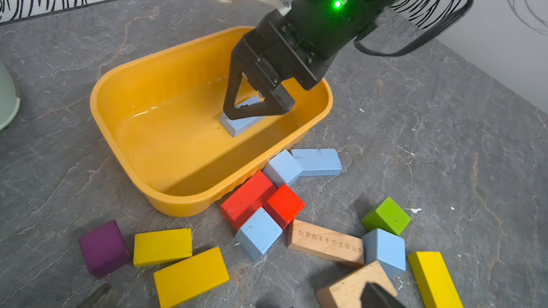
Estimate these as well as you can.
Question: To separate the green block at 387,217 from the gripper, is it good advice to move the green block at 387,217 toward the camera image's left?
Answer: No.

Question: In the horizontal range covered by the blue block at 260,231 and the green block at 387,217, is the green block at 387,217 at the left or right end?
Answer: Right.

Question: After flipping this image so top swaps with bottom, is the yellow bin at 156,101 on the right or left?
Answer: Left.

